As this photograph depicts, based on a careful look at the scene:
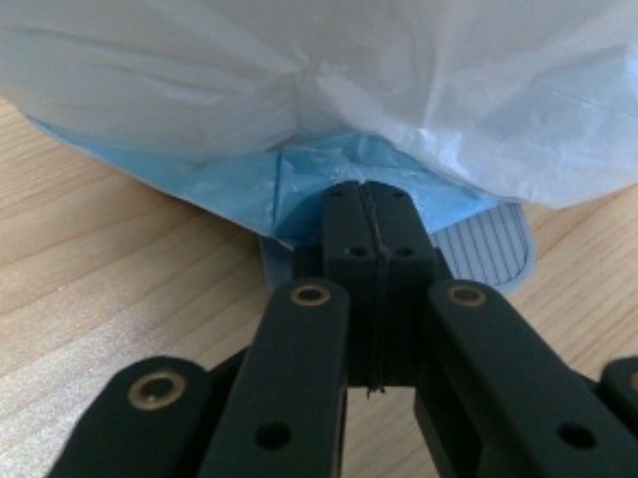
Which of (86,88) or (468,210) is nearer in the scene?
(86,88)

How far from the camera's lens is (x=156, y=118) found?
82mm

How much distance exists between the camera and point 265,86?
0.261 ft

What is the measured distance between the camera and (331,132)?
0.291 feet

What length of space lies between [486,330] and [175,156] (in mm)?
67

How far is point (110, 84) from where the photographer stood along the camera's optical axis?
0.245 feet

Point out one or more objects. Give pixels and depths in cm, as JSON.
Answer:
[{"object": "grey ribbed pedal", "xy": [492, 243], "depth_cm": 11.4}, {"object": "white plastic bag", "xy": [359, 68], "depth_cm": 7.8}]

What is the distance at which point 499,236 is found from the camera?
117mm

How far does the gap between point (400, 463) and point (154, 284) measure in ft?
0.25

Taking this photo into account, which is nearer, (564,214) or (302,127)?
(302,127)

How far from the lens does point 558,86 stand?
0.08 meters

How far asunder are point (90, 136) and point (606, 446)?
0.09 meters

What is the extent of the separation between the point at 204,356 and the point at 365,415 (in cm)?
4.1

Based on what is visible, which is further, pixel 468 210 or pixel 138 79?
pixel 468 210

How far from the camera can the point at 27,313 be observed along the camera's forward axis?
11.9 centimetres

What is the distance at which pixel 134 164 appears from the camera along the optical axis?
9.5 centimetres

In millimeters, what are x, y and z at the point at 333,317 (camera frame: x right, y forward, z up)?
(2, 69, -11)

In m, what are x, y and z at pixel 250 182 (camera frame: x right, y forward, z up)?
(-0.013, 0.091, 0.011)
